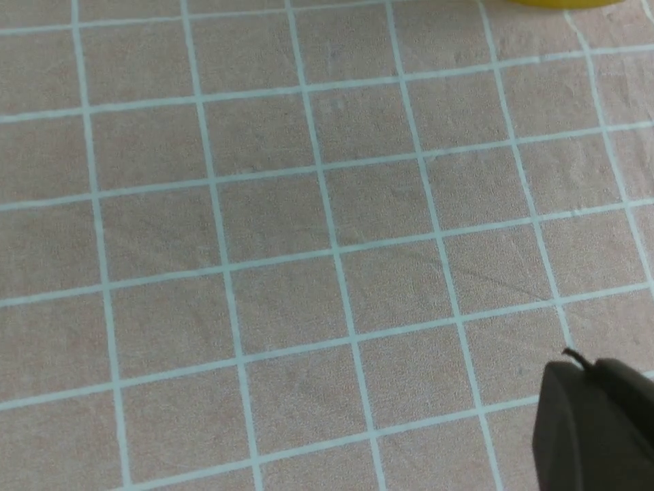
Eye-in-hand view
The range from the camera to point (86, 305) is 25 centimeters.
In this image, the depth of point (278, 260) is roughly 27 centimeters.
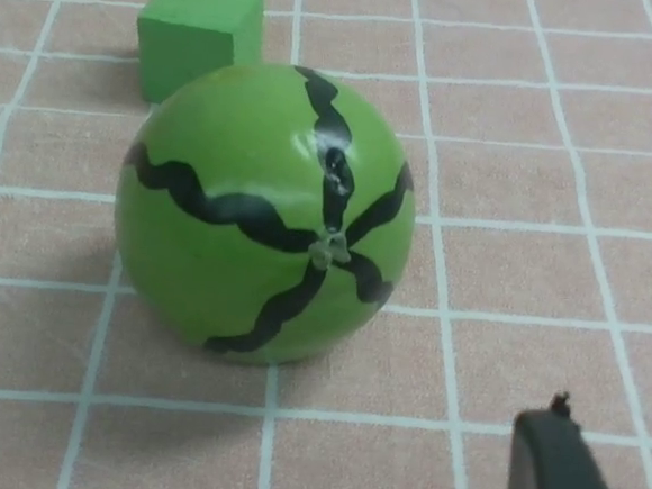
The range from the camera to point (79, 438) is 25 centimeters.
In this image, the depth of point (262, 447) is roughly 25 centimeters.
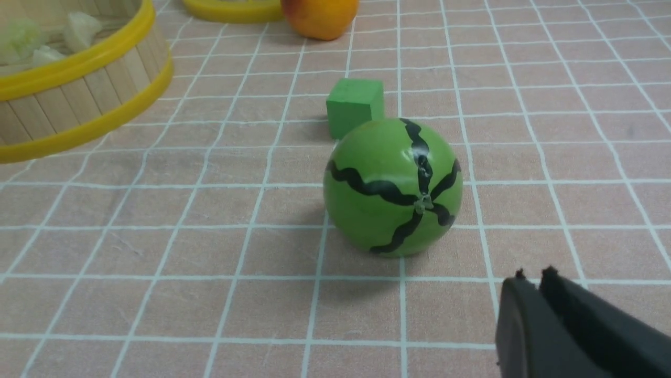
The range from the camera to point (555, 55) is 42 centimeters.
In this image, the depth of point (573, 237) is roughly 27 centimeters.
